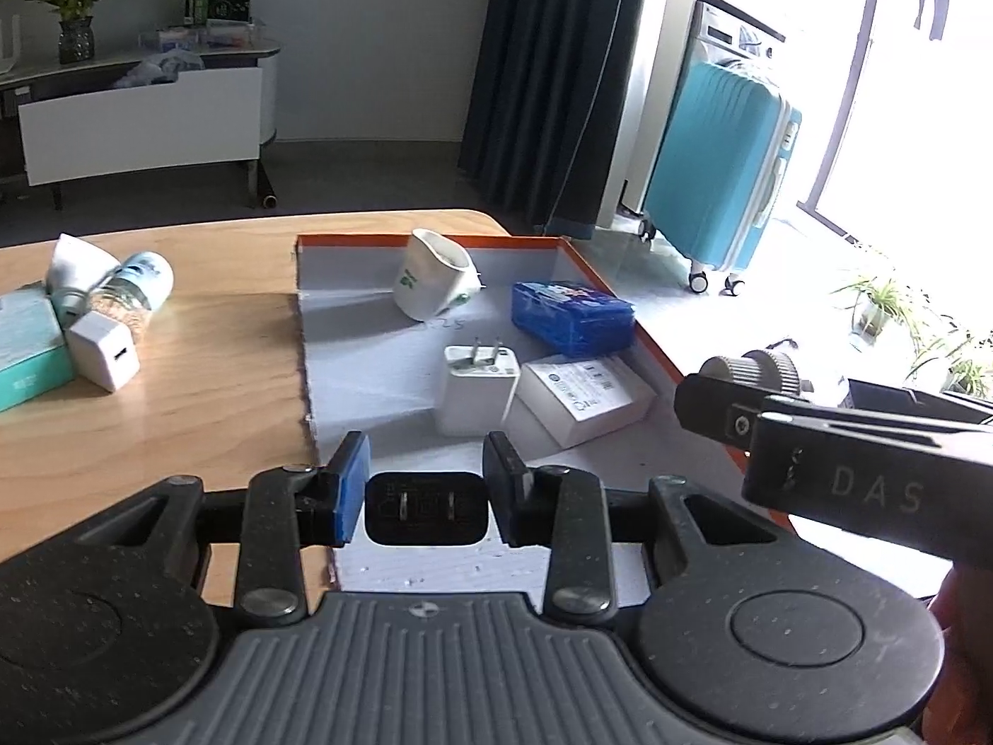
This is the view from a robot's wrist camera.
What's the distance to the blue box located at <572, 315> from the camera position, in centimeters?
31.5

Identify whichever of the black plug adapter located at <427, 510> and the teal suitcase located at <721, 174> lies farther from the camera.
teal suitcase

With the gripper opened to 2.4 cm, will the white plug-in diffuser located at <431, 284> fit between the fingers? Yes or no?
No

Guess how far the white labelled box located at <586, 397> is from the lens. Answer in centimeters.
29.3

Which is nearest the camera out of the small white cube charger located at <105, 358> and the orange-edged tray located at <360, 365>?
small white cube charger

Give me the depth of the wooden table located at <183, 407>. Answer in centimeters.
27.7

